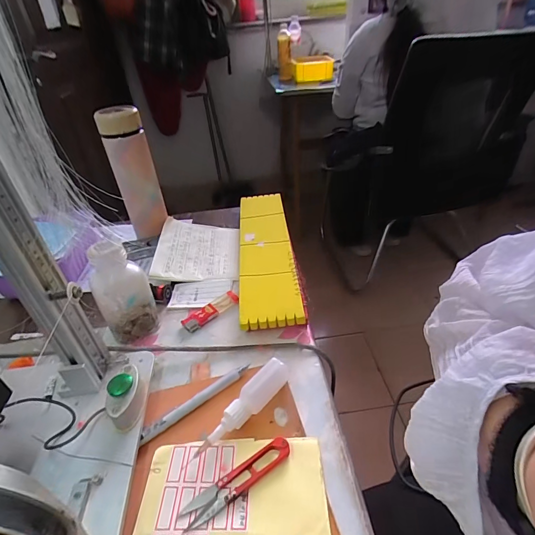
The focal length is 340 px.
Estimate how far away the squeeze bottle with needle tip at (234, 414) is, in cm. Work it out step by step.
Opposite edges: (283, 362), (193, 459)
True span ≈ 12.9 cm
Apparent span = √((283 − 193)² + (459 − 362)²) = 132 px
Depth = focal length × true span ÷ apparent span = 340 × 12.9 ÷ 132 = 33.2 cm
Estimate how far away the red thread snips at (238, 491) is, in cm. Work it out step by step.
Opposite edges: (183, 531), (289, 451)
True span ≈ 11.3 cm
Apparent span = √((289 − 183)² + (531 − 451)²) = 133 px
Depth = focal length × true span ÷ apparent span = 340 × 11.3 ÷ 133 = 28.9 cm
